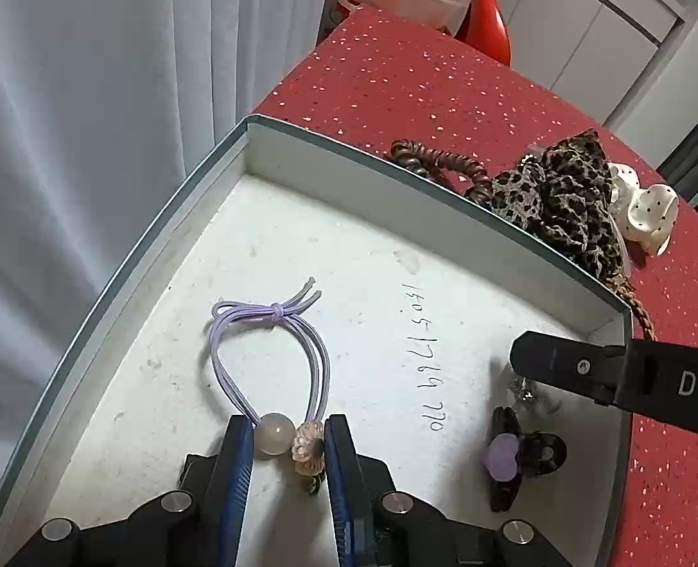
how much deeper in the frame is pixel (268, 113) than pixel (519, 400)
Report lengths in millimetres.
57 mm.

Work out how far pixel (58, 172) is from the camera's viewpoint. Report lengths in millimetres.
283 mm.

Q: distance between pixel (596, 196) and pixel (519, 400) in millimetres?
129 mm.

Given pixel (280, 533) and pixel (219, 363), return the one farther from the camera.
Pixel (219, 363).

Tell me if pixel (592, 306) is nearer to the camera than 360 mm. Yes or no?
Yes.

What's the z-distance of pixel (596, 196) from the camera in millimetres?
197 mm.

